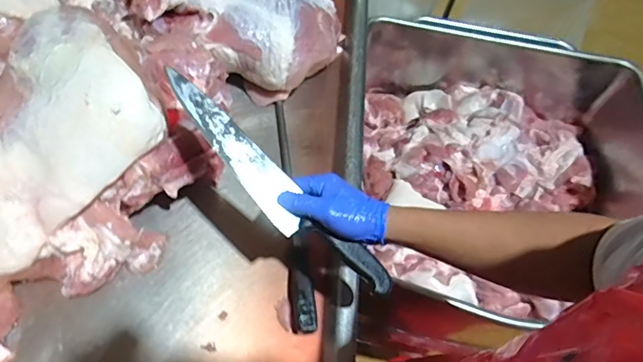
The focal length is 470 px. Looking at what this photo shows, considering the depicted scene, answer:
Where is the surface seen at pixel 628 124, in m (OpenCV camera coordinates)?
(0.747, -0.137, 1.237)

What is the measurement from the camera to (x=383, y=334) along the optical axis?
1046mm

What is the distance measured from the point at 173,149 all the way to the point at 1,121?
22.3 centimetres

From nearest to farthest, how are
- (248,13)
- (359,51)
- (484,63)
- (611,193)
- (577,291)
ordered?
(577,291) → (248,13) → (359,51) → (611,193) → (484,63)

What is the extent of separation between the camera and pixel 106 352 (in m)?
0.59

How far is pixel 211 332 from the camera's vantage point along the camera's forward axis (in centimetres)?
61.8

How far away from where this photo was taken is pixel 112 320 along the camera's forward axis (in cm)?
60.8

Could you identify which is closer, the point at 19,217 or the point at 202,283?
the point at 19,217

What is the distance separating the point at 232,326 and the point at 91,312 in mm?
191

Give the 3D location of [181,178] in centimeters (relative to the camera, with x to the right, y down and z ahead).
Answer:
(-19.2, -0.3, 62.6)

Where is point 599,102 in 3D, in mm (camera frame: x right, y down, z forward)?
(672, -192, 1223)

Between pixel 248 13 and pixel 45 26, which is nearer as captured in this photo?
pixel 45 26

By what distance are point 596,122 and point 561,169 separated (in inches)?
7.21

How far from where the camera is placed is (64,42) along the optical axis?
0.60 metres

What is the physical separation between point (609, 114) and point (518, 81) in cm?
22.9

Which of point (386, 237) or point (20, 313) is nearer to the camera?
point (386, 237)

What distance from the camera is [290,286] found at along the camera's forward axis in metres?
0.65

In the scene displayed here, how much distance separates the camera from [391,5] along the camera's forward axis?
1319 millimetres

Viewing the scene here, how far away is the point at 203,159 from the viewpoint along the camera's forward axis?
2.118 feet

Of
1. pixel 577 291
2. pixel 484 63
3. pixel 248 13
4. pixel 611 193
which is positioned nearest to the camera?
pixel 577 291

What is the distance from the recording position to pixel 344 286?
0.66m

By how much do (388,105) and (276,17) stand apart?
0.59 metres

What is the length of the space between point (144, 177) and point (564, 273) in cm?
49.7
